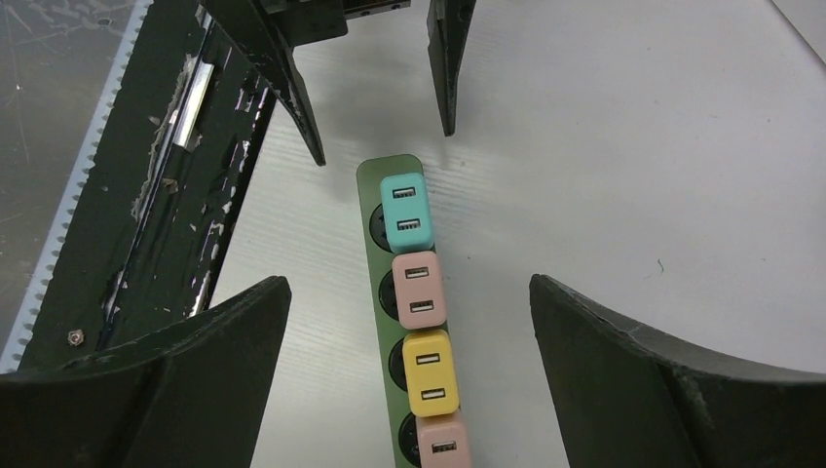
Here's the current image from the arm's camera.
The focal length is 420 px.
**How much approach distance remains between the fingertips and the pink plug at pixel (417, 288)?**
39 mm

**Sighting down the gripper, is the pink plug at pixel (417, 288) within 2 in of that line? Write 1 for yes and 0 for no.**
0

